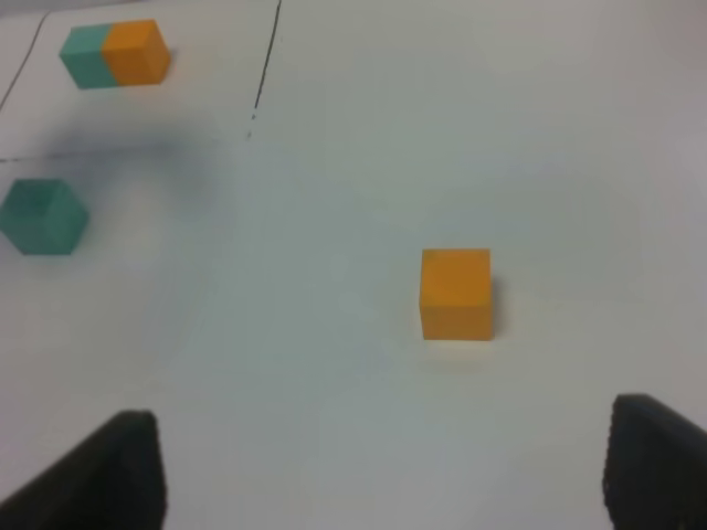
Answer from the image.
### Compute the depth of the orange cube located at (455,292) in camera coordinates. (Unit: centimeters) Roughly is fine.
38

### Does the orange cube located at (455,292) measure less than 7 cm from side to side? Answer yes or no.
yes

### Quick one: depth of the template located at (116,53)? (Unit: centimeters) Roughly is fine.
58

